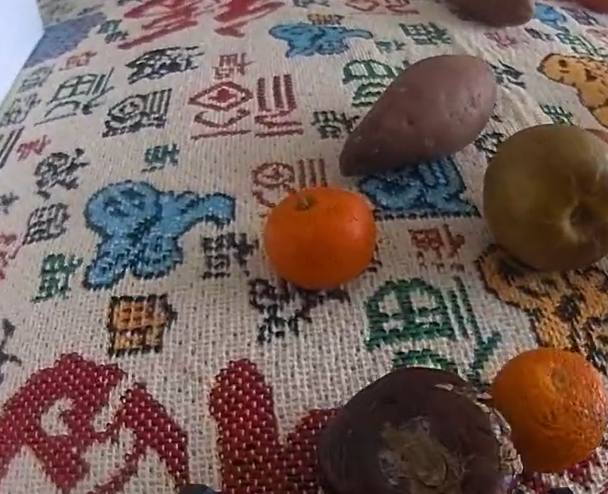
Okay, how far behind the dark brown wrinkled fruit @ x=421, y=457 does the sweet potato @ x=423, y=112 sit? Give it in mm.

86 mm

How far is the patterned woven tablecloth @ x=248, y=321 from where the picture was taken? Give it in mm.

156 mm

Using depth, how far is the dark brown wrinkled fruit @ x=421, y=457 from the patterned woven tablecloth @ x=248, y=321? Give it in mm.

73 mm

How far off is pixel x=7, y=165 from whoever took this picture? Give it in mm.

237 mm

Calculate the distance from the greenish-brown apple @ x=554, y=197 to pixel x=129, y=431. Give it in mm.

137 mm

